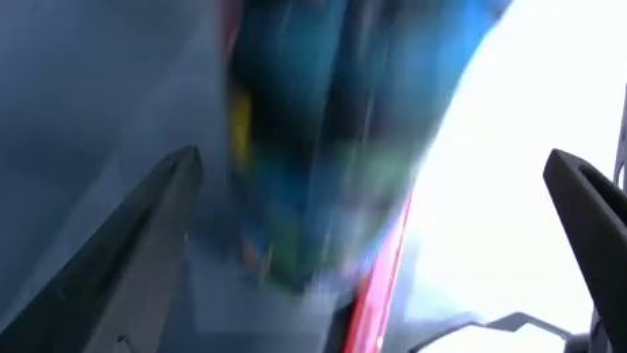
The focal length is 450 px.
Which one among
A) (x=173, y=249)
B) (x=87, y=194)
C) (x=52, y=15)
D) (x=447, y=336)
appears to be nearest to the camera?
(x=173, y=249)

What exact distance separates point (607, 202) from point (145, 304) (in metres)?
0.11

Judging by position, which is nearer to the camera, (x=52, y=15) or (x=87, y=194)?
(x=87, y=194)

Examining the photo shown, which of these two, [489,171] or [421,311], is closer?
[421,311]

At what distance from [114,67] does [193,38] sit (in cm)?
4.9

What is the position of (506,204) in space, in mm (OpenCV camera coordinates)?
(577, 84, 1290)

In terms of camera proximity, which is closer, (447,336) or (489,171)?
(447,336)

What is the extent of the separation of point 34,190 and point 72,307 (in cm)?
18.0

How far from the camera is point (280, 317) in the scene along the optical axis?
20.2 centimetres

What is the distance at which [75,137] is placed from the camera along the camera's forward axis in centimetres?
24.3

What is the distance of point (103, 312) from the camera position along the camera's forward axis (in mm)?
76

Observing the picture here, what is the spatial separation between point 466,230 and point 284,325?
3.736ft

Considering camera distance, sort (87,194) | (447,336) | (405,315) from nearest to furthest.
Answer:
(87,194)
(447,336)
(405,315)

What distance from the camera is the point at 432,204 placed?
4.184ft

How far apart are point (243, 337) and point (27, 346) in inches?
5.32

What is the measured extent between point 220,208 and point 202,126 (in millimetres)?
51

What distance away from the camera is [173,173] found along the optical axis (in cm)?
11.1

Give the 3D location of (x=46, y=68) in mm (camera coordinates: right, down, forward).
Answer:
(-152, -62, 265)

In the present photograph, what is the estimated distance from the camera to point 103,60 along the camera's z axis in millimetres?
271

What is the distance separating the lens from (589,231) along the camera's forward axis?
0.10 m

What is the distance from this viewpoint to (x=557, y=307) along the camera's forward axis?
1.09m

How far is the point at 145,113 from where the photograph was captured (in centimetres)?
25.5

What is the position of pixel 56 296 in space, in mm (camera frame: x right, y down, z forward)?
(-44, 21, 79)
